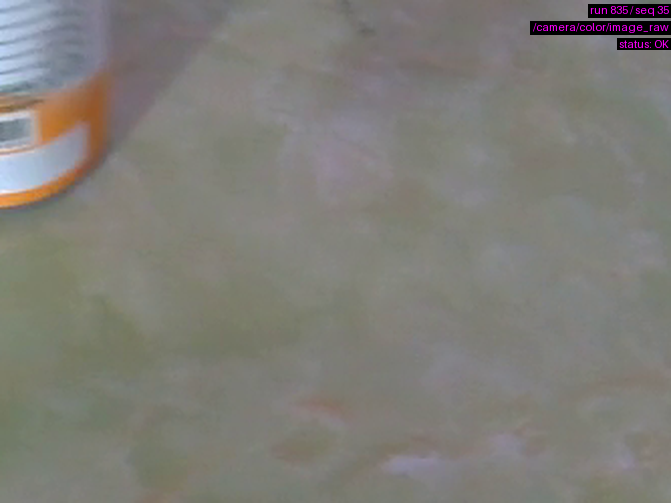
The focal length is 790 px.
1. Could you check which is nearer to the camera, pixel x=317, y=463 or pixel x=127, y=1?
pixel x=317, y=463
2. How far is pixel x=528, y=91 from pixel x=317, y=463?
0.142m
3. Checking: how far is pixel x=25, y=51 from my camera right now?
0.142m
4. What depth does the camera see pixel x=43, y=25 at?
0.139m
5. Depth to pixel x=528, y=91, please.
0.251m
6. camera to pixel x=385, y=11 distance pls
0.253m
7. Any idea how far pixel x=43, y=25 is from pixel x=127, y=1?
0.093m
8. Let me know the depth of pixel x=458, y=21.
0.259m
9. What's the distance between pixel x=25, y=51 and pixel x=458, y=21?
0.157m
